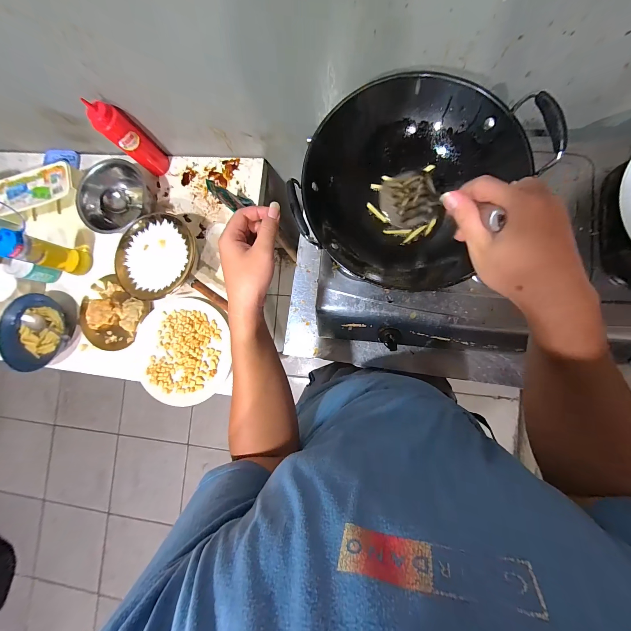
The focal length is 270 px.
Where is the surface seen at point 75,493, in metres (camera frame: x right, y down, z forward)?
(-1.281, 0.948, 1.460)

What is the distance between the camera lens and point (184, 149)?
70.7cm

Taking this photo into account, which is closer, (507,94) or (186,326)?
(507,94)

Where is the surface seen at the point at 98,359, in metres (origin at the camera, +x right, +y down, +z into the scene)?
(-0.569, 0.115, 0.719)

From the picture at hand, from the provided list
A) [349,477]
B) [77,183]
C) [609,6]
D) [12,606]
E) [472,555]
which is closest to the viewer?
[472,555]

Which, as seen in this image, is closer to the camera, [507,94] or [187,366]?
[507,94]

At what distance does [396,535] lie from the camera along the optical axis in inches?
6.91

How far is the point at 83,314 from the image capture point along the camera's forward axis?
0.708 m

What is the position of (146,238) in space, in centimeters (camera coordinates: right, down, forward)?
(-40.0, -18.3, 64.7)

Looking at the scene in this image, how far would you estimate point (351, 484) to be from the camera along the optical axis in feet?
0.712

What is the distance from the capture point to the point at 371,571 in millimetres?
157

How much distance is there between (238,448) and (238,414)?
0.148ft

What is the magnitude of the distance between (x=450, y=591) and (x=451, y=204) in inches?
10.79

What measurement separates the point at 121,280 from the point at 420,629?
736 mm

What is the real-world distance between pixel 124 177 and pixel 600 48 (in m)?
0.932

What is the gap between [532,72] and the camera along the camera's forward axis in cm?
41.1

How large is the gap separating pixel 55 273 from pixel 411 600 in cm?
98.4

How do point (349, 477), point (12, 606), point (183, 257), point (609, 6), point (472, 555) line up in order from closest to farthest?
1. point (472, 555)
2. point (349, 477)
3. point (609, 6)
4. point (183, 257)
5. point (12, 606)

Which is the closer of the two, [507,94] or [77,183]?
[507,94]

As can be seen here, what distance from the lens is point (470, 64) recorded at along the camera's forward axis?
413mm

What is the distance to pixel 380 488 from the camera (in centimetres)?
21.3

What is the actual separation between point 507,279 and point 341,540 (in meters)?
0.235

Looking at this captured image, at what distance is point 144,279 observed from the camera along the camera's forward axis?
63.2 centimetres
